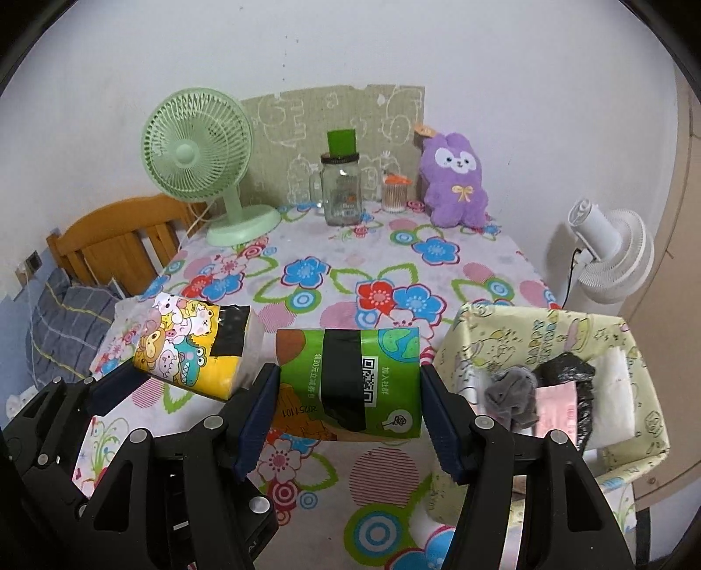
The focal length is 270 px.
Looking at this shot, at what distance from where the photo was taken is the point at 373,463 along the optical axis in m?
0.198

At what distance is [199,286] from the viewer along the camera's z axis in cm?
40.2

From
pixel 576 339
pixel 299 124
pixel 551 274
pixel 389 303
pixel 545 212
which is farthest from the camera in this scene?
pixel 551 274

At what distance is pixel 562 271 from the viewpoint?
708mm

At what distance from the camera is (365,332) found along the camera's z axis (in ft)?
0.406

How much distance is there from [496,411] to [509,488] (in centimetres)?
16.2

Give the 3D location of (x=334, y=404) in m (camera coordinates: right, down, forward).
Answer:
(-0.005, 0.042, 0.103)

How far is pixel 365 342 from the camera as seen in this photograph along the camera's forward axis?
120 millimetres

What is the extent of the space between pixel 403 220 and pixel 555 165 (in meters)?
0.480

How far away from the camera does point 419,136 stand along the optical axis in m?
0.495

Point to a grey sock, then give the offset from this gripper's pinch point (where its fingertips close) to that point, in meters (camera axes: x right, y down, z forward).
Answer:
(512, 394), offset (0.127, 0.037, 0.045)

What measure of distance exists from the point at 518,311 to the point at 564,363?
7.6cm

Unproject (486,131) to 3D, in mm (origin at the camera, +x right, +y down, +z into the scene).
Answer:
(320, -391, 473)

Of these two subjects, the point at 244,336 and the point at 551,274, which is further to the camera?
the point at 551,274

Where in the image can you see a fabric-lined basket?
(648,421)

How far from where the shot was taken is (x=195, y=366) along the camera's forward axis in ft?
0.382

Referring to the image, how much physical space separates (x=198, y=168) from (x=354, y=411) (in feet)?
1.430

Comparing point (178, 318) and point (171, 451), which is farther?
point (178, 318)

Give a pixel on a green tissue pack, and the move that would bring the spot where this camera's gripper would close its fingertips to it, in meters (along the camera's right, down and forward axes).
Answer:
(350, 377), offset (0.000, -0.005, -0.021)

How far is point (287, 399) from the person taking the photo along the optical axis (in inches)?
4.30
